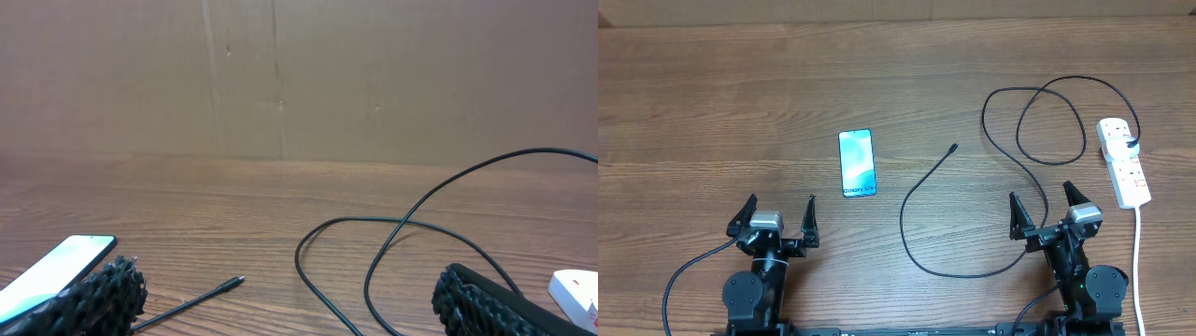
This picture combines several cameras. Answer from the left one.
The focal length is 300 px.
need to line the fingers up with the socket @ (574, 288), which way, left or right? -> right
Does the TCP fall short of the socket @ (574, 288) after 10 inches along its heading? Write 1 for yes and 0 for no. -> 0
